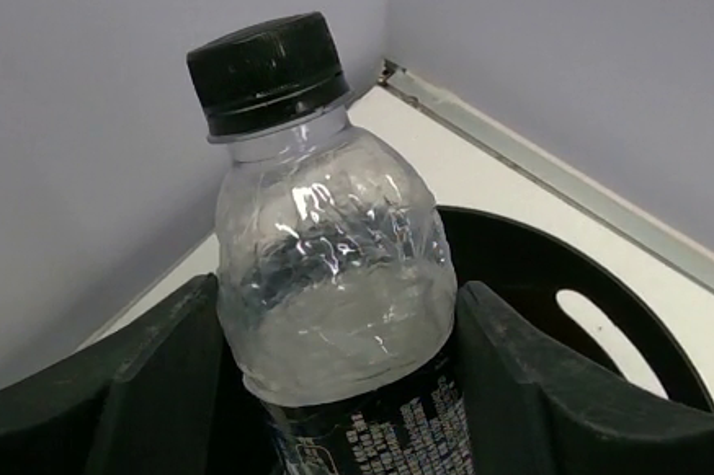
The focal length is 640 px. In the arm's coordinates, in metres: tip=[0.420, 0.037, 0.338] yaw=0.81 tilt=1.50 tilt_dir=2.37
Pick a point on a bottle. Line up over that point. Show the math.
Bottle: pixel (337, 273)
Where the gripper would land: (343, 294)
Offset right in the image ≈ -0.002 m
Offset up in the image ≈ -0.011 m, after correcting for the viewing angle (in raw pixels, the point is above the landing spot)
Image right, in the arm's axes = (cos(yaw), sin(yaw)) = (cos(0.81), sin(0.81)) = (0.689, 0.724)
Image up, in the arm's axes = (-sin(yaw), cos(yaw)) = (-0.724, 0.689)
Move = offset right × image right + offset up × image up = -0.002 × (0.689, 0.724) + (-0.011) × (-0.724, 0.689) = (0.007, -0.009) m
Target = tip + move = (0.420, 0.037) + (0.007, -0.009) = (0.427, 0.028) m
Length of the move = √(0.007² + (-0.009)²) = 0.011 m
Lined up before moving (within 0.02 m)? 0.011 < 0.02, so yes
